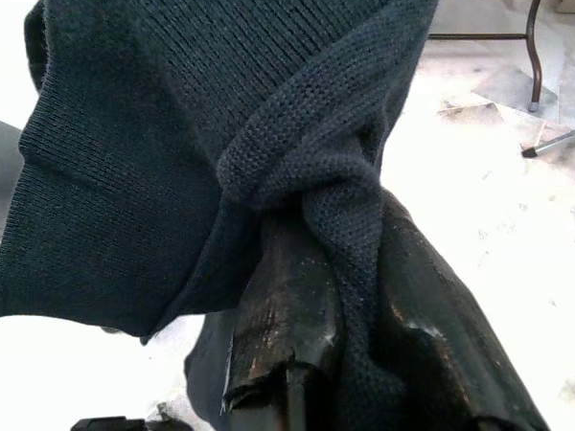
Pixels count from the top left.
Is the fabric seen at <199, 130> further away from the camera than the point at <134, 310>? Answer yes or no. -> no
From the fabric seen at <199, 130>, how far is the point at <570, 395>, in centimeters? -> 101.1
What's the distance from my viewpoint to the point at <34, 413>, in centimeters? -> 68.3
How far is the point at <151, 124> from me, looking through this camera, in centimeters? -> 9.1
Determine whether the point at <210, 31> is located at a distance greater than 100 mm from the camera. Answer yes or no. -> no
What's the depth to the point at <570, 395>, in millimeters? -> 796
